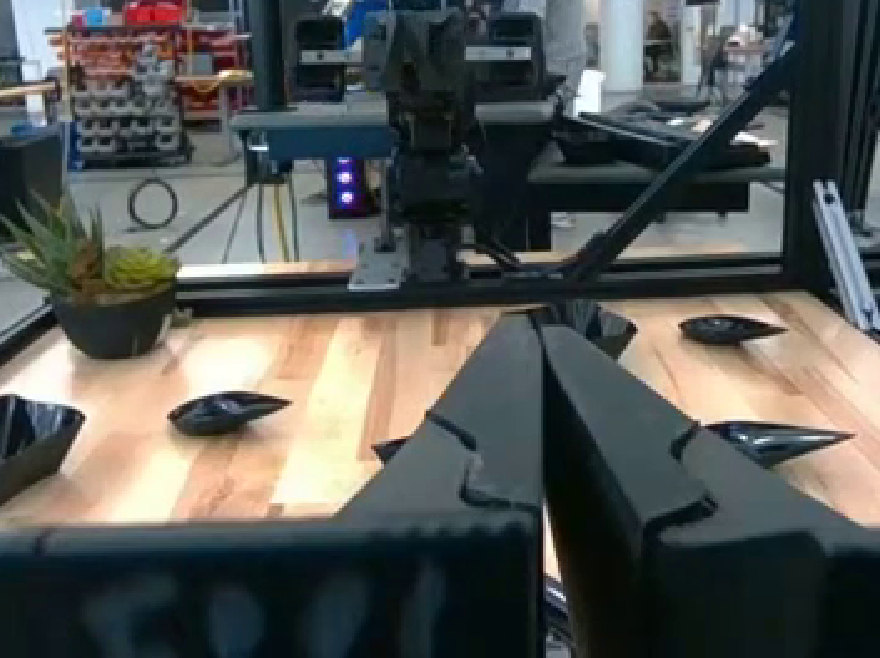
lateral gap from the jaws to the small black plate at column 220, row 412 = left: 0.158m
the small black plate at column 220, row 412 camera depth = 0.469m
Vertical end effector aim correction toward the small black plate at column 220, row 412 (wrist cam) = down
